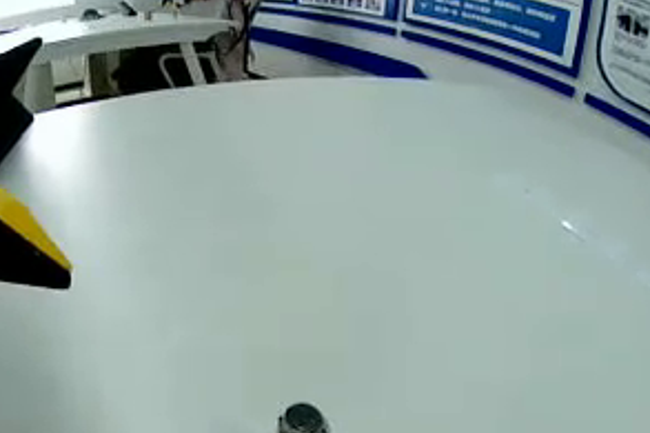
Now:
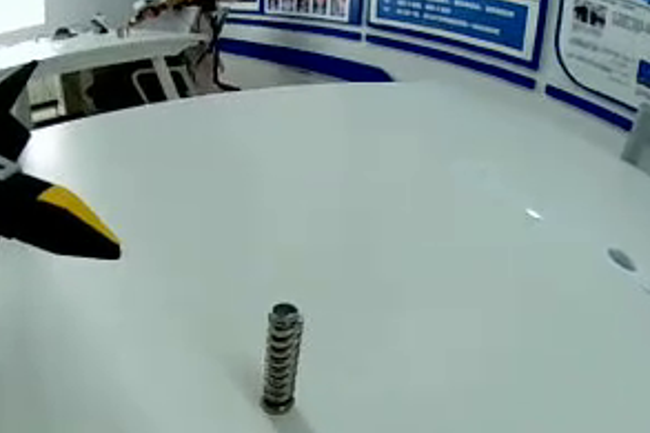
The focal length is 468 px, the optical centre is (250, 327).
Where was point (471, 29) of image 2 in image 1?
[510, 31]
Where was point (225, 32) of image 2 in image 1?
[257, 20]
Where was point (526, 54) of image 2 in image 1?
[566, 60]
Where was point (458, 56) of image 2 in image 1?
[496, 58]
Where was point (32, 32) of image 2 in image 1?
[60, 12]
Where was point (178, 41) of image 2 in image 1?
[208, 26]
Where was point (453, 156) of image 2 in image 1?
[502, 168]
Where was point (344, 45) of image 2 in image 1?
[379, 40]
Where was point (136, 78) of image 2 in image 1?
[163, 62]
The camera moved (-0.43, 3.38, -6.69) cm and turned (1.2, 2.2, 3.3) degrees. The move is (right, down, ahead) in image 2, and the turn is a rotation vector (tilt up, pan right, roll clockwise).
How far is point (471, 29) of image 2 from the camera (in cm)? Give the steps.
Same point in image 1: (510, 31)
Lens distortion: too large to triangulate
Estimated depth ≈ 184.8 cm
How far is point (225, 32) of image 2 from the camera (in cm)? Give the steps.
Same point in image 1: (257, 20)
Lens distortion: too large to triangulate
Estimated depth ≈ 361.1 cm
